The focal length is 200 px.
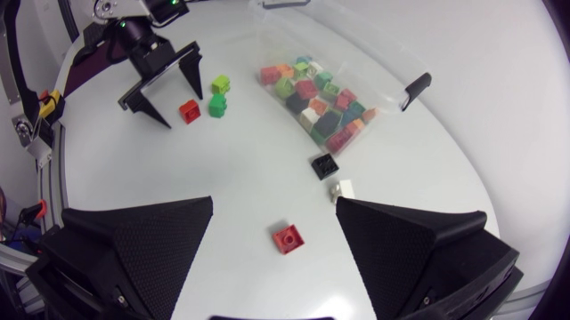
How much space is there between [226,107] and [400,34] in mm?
519

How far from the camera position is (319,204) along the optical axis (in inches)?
11.69

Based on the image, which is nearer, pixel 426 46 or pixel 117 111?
pixel 117 111

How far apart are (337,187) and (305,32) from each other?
21.8 cm

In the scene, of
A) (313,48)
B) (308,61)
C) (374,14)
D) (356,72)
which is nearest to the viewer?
(356,72)

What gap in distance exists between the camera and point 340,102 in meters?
0.24

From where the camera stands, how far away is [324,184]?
31.5 cm

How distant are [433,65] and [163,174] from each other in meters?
0.68

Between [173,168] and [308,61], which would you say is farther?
[173,168]

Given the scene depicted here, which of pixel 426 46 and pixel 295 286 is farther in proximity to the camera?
pixel 426 46

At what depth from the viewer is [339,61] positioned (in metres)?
0.19

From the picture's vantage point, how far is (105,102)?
34.7cm

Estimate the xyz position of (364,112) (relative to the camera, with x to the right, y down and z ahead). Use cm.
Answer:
(10.2, -4.4, 21.8)

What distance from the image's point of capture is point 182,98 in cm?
37.2

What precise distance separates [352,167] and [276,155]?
0.440 feet

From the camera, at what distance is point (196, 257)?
235mm

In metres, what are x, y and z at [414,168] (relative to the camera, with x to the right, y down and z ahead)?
(0.288, 0.039, 0.353)

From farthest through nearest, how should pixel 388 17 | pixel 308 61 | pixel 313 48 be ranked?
pixel 388 17, pixel 308 61, pixel 313 48

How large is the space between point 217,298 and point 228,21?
0.72m

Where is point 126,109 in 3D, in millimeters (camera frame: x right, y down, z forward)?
(-236, -63, 249)

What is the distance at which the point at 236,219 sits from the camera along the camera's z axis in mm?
272

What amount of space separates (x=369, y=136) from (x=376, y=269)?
356mm

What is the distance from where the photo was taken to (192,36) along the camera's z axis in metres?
0.50
